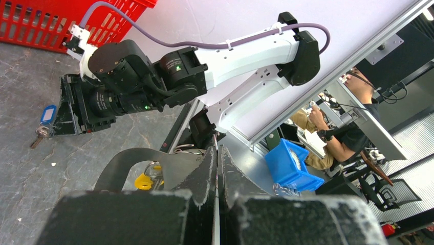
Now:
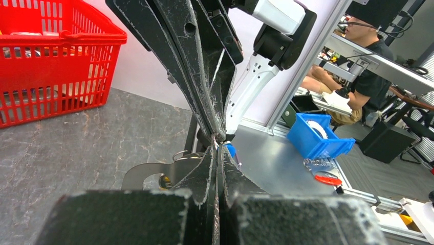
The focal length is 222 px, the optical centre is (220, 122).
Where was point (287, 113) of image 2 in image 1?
[271, 135]
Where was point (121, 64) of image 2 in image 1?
[134, 28]
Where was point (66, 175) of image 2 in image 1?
[41, 114]
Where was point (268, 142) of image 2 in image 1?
[247, 156]
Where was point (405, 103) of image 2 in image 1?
[365, 165]
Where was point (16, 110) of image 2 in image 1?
[10, 26]
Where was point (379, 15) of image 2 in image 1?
[381, 79]
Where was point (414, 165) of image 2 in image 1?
hidden
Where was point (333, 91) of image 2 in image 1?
[315, 131]
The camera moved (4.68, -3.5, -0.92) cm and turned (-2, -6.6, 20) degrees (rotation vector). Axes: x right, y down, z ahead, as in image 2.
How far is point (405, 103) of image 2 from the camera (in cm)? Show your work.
Match in image 1: (365, 165)
Lens distortion: small
With the camera's turn undone = (365, 165) rotated by (2, 6.6, -20) degrees = (409, 99)
Parallax in x = 409 - 405 = 4 px, too small to triangulate
Depth by eye ~ 304.4 cm
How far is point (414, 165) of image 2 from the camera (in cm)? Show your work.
Match in image 1: hidden, so can't triangulate
Depth by eye ~ 307.4 cm
